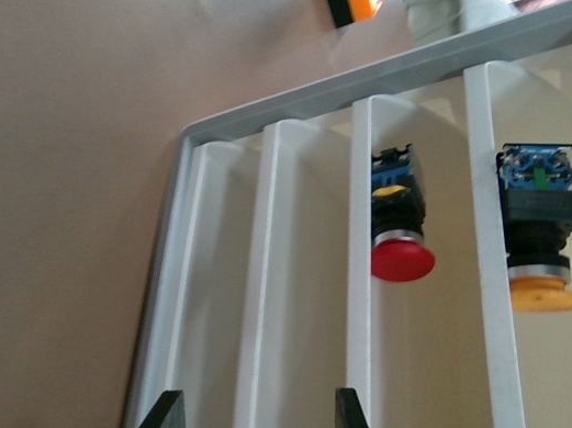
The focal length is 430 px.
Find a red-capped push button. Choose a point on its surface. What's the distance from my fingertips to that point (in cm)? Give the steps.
Where the fingertips would meet: at (261, 410), depth ~ 16.4 cm
Red-capped push button: at (400, 260), depth ~ 23.1 cm
Forward = object depth - fingertip depth = 23.1 - 16.4 = 6.7 cm
Right of the fingertips ~ 7.1 cm
Down from the fingertips ~ -5.6 cm
Distance = sqrt(forward**2 + right**2 + down**2) = sqrt(6.7**2 + 7.1**2 + (-5.6)**2) = 11.3 cm
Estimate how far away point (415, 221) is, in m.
0.240
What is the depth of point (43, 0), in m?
0.244
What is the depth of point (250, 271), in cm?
26.1
